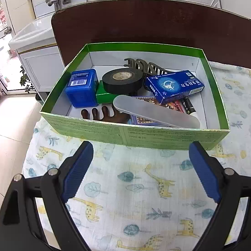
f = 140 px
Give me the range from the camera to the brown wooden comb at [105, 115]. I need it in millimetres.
about 246 mm
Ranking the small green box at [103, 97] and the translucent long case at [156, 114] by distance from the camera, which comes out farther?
the small green box
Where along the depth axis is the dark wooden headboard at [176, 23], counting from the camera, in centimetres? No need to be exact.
about 28 cm
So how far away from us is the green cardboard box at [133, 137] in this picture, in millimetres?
about 183 mm
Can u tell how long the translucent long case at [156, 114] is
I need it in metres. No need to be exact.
about 0.14 m
